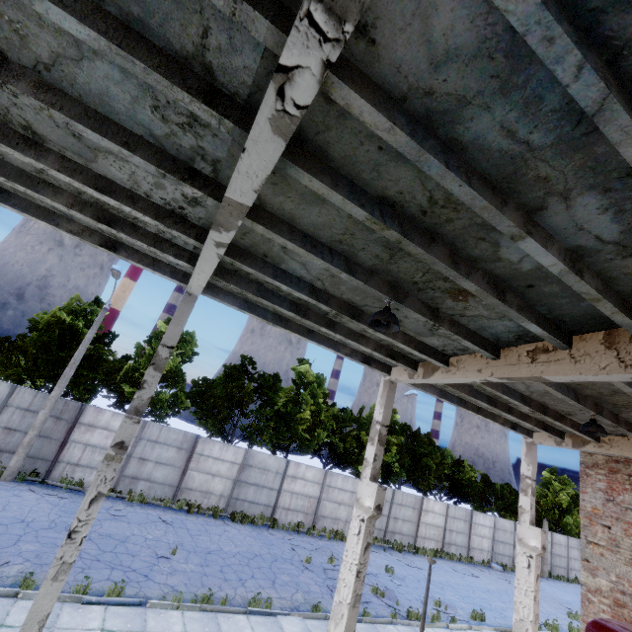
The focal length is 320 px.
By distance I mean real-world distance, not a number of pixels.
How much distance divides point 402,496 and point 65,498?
21171 millimetres

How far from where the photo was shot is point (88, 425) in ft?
53.5

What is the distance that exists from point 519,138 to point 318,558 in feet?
63.9

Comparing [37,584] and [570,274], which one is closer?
[570,274]

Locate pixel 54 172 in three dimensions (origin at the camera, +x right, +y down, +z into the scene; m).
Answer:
(-3.81, -2.10, 4.61)

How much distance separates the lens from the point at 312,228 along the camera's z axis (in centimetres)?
475

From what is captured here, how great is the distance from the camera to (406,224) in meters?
4.08

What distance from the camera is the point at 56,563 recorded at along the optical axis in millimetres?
5109

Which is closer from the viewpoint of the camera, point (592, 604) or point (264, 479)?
point (592, 604)

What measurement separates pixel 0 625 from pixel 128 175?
980 cm

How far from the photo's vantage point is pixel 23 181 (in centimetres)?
519

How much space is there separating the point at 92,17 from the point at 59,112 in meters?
1.35

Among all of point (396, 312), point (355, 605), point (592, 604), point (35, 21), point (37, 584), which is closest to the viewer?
point (35, 21)

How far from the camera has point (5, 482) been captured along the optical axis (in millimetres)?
13719

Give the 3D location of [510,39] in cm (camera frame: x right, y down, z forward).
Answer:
(143, -204, 232)

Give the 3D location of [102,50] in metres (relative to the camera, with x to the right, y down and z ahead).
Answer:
(-1.93, -2.39, 2.85)

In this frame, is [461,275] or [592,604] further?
[592,604]

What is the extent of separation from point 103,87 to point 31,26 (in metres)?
0.67

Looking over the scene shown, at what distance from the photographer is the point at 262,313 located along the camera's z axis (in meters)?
7.78

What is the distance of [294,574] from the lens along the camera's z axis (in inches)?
536

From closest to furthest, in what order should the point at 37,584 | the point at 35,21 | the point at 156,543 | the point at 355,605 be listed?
the point at 35,21 < the point at 355,605 < the point at 37,584 < the point at 156,543

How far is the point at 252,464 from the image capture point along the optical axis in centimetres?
1967

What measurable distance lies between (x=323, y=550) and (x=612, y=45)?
70.0 ft
